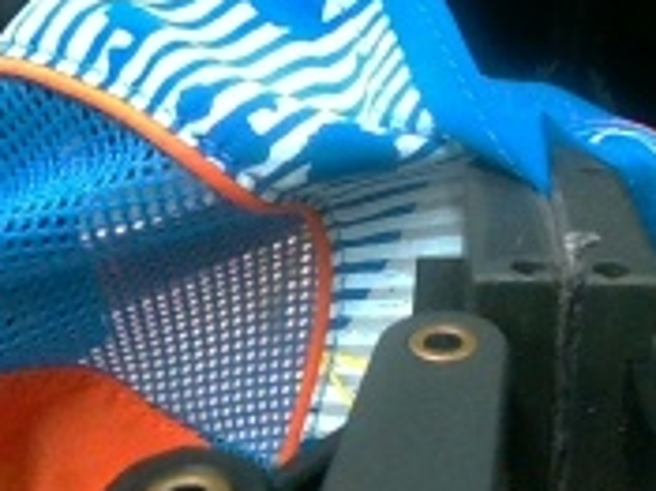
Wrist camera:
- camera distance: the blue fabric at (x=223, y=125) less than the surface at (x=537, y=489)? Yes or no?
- No
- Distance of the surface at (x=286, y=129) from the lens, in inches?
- I'd say 4.1 in.
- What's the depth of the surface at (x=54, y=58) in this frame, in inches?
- 4.5 in from the camera.
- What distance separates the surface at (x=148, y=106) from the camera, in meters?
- 0.117 m from the camera.
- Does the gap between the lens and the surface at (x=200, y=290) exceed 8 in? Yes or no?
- No
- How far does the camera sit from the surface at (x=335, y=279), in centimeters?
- I'd say 11.7 cm.
